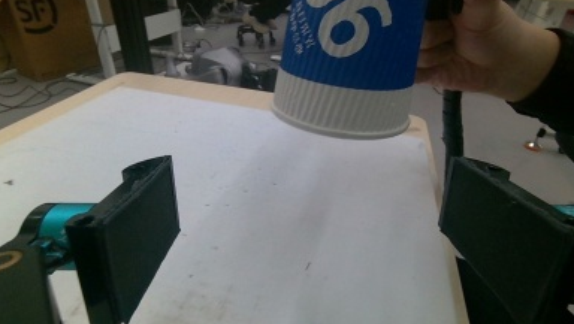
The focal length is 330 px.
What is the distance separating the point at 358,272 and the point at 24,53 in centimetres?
267.4

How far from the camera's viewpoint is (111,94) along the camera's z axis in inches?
20.92

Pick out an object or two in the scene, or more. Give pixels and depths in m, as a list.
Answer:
- cup (350, 57): 0.146 m

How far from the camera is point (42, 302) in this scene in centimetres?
4.9

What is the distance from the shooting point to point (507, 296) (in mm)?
73

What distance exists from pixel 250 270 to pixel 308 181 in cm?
13.4

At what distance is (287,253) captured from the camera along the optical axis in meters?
0.275

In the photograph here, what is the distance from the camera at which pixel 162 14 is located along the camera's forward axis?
228.2 centimetres

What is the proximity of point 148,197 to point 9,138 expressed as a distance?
1.494 feet

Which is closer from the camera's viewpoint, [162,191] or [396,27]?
[162,191]

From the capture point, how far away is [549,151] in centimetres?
192.8

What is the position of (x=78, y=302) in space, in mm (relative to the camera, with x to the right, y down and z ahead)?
(-149, 101, 225)

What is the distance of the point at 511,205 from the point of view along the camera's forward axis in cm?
7.4

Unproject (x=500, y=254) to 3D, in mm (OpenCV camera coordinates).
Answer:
(50, 22, 76)

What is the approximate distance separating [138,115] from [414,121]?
42.4cm

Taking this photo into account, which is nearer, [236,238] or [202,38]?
[236,238]

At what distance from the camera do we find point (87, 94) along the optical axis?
0.527 meters

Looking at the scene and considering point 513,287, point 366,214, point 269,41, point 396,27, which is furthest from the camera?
point 269,41
